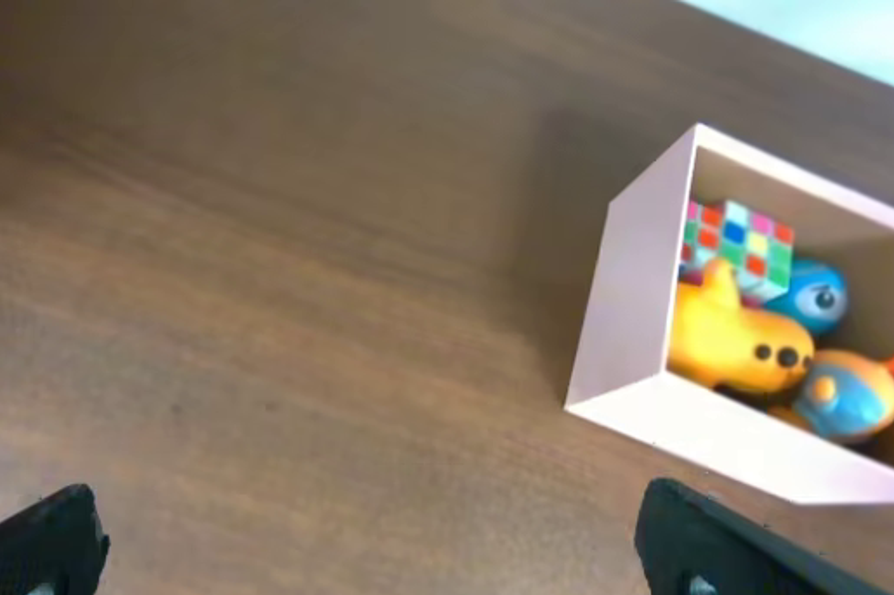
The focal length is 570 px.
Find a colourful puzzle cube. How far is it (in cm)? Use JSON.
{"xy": [731, 233], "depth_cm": 39.7}
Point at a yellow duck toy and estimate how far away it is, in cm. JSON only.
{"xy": [740, 347], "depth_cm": 36.2}
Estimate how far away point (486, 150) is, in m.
0.457
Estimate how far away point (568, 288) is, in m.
0.426
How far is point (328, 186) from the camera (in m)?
0.419
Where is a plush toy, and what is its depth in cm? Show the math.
Location: (813, 302)
Edges: (790, 283), (843, 313)
Size in pixels = √((843 - 790)² + (313 - 283)²) = 61 px
Real size ≈ 4.2 cm
Distance from the camera = focal length × real size / size in pixels = 570 × 4.2 / 61 = 39.2 cm
